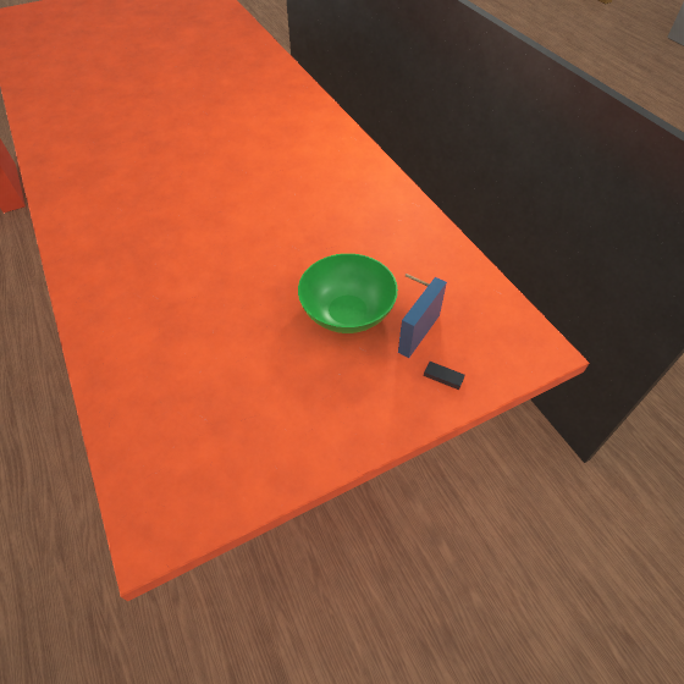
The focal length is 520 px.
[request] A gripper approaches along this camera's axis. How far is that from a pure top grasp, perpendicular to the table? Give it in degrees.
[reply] 37
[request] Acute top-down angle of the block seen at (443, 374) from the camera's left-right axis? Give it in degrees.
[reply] 27
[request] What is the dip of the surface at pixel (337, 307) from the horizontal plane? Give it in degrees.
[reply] 0
